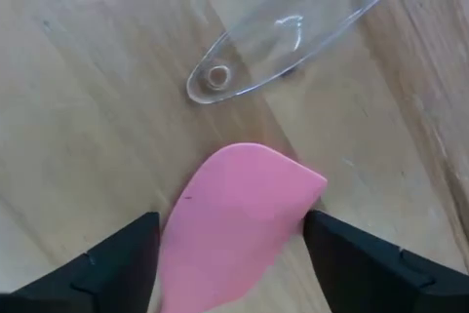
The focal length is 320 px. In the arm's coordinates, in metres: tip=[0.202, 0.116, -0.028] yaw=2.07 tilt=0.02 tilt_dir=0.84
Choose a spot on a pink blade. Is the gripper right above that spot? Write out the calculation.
Pink blade: at (290, 196)
Spot straight below the gripper: (240, 227)
Gap right in the picture ≈ 0.011 m
Gap up in the picture ≈ 0.020 m
Picture right, in the arm's axes = (cos(yaw), sin(yaw)) = (cos(2.07), sin(2.07)) = (-0.479, 0.878)
Picture up, in the arm's axes = (-sin(yaw), cos(yaw)) = (-0.878, -0.479)
Move = gap right × picture right + gap up × picture up = 0.011 × (-0.479, 0.878) + 0.020 × (-0.878, -0.479) = (-0.023, 0.000) m
Target = tip + move = (0.202, 0.116) + (-0.023, 0.000) = (0.179, 0.116) m
Length of the move = √((-0.023)² + 0.000²) = 0.023 m
Lined up (within 0.02 m)? 0.023 ≥ 0.02, so no
